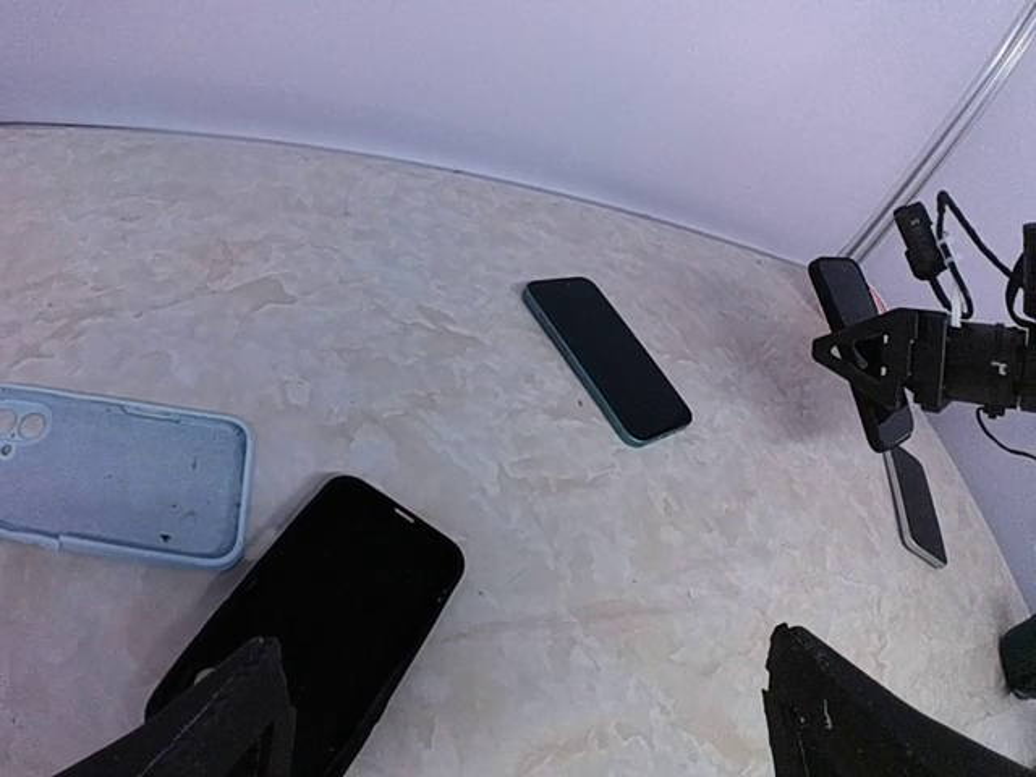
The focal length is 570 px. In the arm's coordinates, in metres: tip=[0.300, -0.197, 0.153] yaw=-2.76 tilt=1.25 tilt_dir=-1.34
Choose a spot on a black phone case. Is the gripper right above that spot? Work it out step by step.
Black phone case: pixel (224, 632)
Spot straight below the gripper: (378, 753)
Gap right in the picture ≈ -0.069 m
Gap up in the picture ≈ 0.037 m
Picture right, in the arm's axes = (cos(yaw), sin(yaw)) = (cos(-2.76), sin(-2.76)) = (-0.928, -0.372)
Picture up, in the arm's axes = (-sin(yaw), cos(yaw)) = (0.372, -0.928)
Move = gap right × picture right + gap up × picture up = -0.069 × (-0.928, -0.372) + 0.037 × (0.372, -0.928) = (0.078, -0.009) m
Goal = tip + move = (0.300, -0.197) + (0.078, -0.009) = (0.378, -0.206) m
Distance to move = √(0.078² + (-0.009)²) = 0.079 m
Lined up (within 0.02 m)? 0.079 ≥ 0.02, so no
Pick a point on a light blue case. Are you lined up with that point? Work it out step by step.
Light blue case: pixel (106, 476)
Spot straight below the gripper: (378, 753)
Gap right in the picture ≈ -0.143 m
Gap up in the picture ≈ 0.091 m
Picture right, in the arm's axes = (cos(yaw), sin(yaw)) = (cos(-2.76), sin(-2.76)) = (-0.928, -0.372)
Picture up, in the arm's axes = (-sin(yaw), cos(yaw)) = (0.372, -0.928)
Move = gap right × picture right + gap up × picture up = -0.143 × (-0.928, -0.372) + 0.091 × (0.372, -0.928) = (0.167, -0.031) m
Goal = tip + move = (0.300, -0.197) + (0.167, -0.031) = (0.467, -0.228) m
Distance to move = √(0.167² + (-0.031)²) = 0.170 m
Lined up (within 0.02 m)? 0.170 ≥ 0.02, so no
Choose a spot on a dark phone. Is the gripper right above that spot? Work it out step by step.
Dark phone: pixel (847, 303)
Spot straight below the gripper: (378, 753)
Gap right in the picture ≈ 0.275 m
Gap up in the picture ≈ 0.272 m
Picture right, in the arm's axes = (cos(yaw), sin(yaw)) = (cos(-2.76), sin(-2.76)) = (-0.928, -0.372)
Picture up, in the arm's axes = (-sin(yaw), cos(yaw)) = (0.372, -0.928)
Move = gap right × picture right + gap up × picture up = 0.275 × (-0.928, -0.372) + 0.272 × (0.372, -0.928) = (-0.154, -0.355) m
Goal = tip + move = (0.300, -0.197) + (-0.154, -0.355) = (0.146, -0.552) m
Distance to move = √((-0.154)² + (-0.355)²) = 0.387 m
Lined up (within 0.02 m)? 0.387 ≥ 0.02, so no
